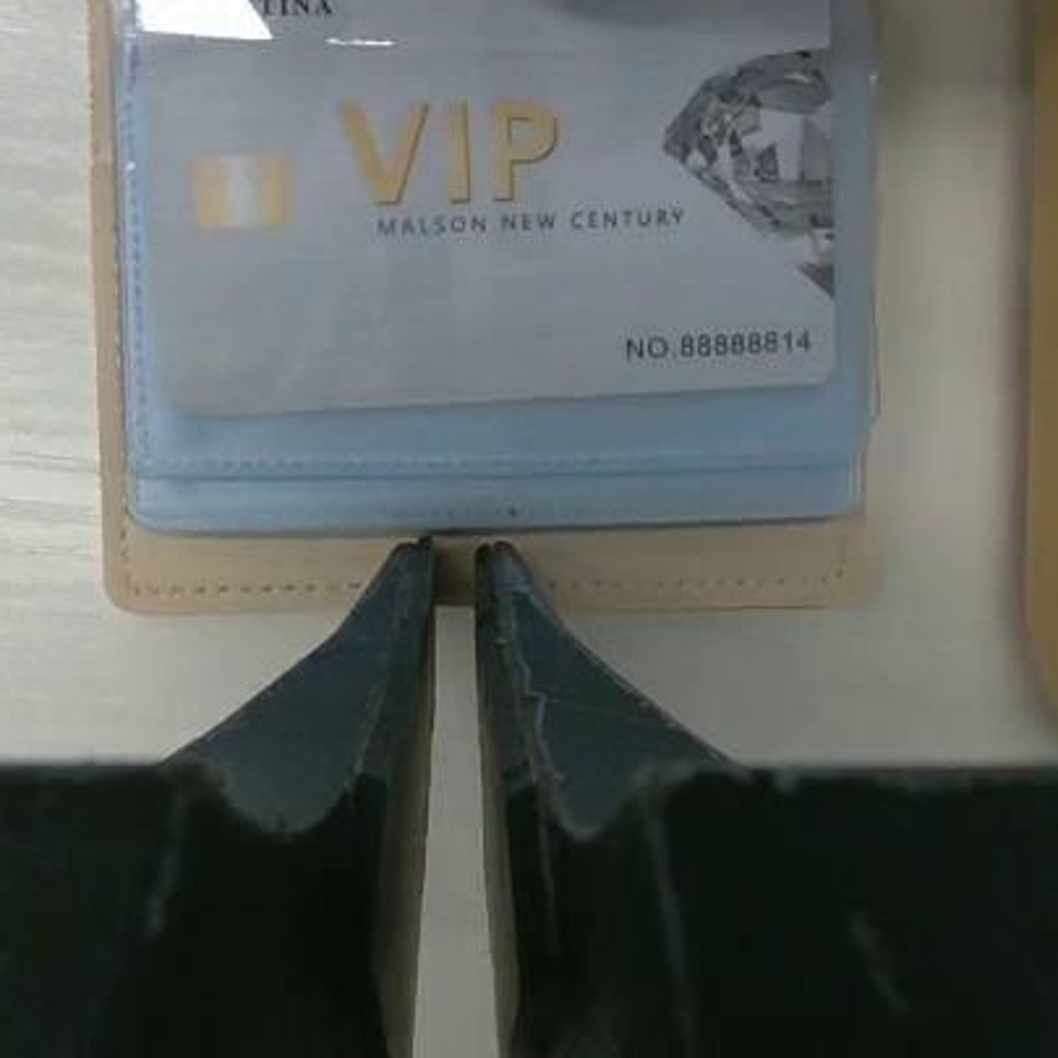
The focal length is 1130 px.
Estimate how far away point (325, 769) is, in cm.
7.6
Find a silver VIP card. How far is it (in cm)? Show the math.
Position in the image: (481, 168)
Edges: (129, 190), (833, 160)
Size in the image = sqrt((833 - 129)**2 + (190 - 160)**2) = 705 px
Actual size ~ 8.7 cm
Depth = focal length * actual size / size in the image = 1130 * 8.7 / 705 = 13.9 cm
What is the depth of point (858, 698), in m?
0.168
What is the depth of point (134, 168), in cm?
13.4
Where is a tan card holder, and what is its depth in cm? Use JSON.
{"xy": [743, 562], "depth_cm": 15.8}
